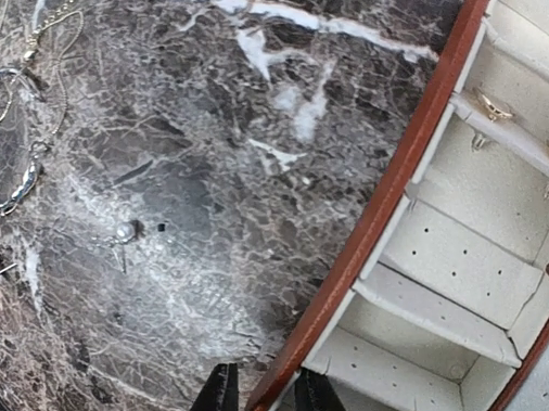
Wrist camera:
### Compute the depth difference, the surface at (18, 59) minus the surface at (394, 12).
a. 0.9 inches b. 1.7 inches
a

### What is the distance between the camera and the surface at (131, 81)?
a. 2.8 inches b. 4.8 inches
b

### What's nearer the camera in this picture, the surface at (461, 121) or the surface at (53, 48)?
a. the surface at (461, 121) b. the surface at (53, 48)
a

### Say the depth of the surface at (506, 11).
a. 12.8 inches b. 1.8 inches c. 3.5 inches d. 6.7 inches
c

